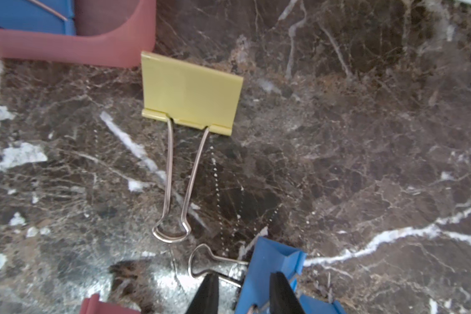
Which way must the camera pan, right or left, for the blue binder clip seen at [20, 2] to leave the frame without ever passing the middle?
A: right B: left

A

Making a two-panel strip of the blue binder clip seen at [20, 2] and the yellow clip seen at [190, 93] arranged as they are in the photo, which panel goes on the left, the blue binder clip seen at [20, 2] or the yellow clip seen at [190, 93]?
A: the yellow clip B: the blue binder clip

B

